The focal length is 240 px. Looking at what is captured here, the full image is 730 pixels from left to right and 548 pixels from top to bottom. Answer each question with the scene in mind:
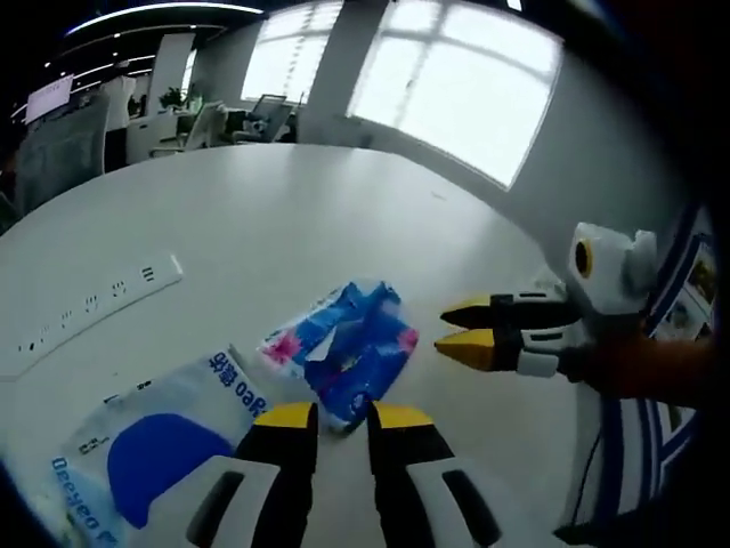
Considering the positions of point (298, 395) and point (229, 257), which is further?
point (229, 257)

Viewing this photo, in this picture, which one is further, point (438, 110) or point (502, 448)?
point (438, 110)

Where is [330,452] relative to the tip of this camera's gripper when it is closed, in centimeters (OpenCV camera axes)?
(-1.7, 7.0, 2.4)

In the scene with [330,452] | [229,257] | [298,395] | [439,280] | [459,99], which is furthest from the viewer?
[459,99]

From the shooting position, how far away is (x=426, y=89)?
1.469m

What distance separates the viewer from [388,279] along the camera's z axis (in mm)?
301

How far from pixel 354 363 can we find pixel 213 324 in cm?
13.3

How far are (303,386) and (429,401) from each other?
4.43 inches

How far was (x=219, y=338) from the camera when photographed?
0.188 m

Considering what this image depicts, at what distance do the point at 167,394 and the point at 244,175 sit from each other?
44.3cm

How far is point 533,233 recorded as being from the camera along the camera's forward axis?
4.596 feet

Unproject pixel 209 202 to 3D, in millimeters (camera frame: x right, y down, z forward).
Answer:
(-242, -141, 329)

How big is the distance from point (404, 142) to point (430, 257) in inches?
74.67

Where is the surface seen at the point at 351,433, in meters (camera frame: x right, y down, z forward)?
(-0.003, 0.111, 0.163)

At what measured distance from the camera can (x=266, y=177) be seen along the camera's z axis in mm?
438

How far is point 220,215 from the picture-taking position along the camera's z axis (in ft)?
1.022

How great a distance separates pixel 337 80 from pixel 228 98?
235.5cm

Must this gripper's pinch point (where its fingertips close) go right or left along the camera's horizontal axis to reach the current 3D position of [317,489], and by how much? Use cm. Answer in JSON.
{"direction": "left", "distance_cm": 2.4}

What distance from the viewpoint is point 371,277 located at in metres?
0.293

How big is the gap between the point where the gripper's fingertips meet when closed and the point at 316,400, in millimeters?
70

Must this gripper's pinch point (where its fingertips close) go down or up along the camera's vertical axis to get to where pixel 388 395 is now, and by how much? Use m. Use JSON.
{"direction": "down", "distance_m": 0.042}

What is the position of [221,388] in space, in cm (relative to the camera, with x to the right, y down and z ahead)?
(-10.6, 7.9, 15.8)

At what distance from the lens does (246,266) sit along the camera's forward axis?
0.255 meters

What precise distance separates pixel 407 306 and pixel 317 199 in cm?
25.9

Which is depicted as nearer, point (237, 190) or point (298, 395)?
point (298, 395)

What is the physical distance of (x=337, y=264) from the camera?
0.973 ft

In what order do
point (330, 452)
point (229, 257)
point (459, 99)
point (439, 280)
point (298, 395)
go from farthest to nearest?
point (459, 99) > point (439, 280) > point (229, 257) > point (298, 395) > point (330, 452)
